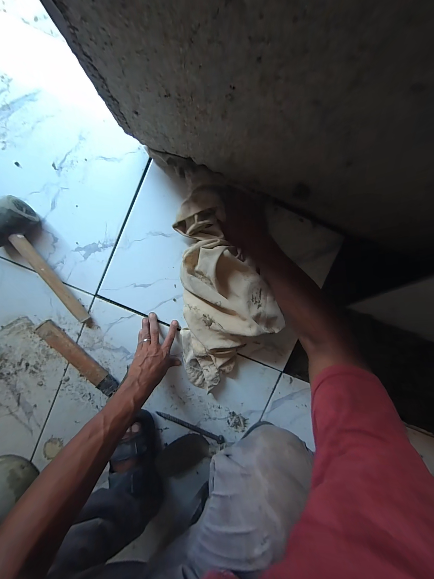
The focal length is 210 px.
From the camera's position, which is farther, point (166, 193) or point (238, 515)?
point (166, 193)

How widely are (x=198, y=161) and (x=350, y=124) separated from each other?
0.926 feet

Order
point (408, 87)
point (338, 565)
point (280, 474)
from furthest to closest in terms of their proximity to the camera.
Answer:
point (280, 474) > point (408, 87) > point (338, 565)

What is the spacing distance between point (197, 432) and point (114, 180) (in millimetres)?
649

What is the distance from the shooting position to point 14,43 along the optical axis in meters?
0.459

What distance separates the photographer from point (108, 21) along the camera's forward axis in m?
0.216

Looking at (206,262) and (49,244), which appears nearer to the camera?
(206,262)

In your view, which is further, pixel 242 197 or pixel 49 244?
pixel 49 244

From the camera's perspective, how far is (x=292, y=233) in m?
0.493

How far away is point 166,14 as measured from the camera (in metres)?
0.189

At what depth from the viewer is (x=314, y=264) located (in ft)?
1.677

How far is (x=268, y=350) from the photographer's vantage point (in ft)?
1.709

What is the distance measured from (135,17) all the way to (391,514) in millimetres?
468

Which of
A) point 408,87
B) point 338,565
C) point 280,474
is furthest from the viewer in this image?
point 280,474

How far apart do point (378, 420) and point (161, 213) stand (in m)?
0.510

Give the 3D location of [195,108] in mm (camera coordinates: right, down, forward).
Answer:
(-30, -252, 287)

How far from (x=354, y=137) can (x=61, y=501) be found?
52.6 centimetres

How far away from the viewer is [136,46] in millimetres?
232

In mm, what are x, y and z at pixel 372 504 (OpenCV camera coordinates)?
(111, 153, 146)

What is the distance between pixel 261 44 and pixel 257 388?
0.588 meters

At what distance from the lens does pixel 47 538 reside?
21.2 centimetres

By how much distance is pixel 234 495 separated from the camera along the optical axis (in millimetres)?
229

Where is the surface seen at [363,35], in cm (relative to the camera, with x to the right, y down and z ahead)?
(11.0, -19.1, 15.4)
